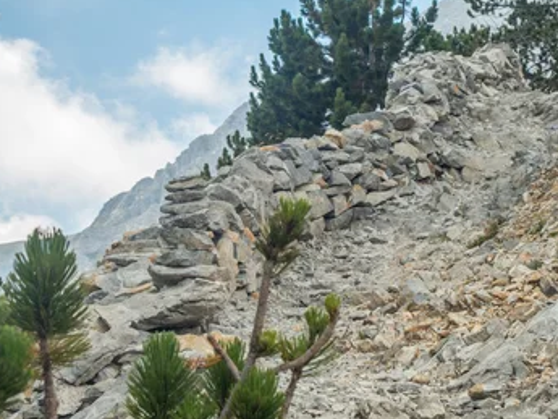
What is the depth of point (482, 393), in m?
5.863
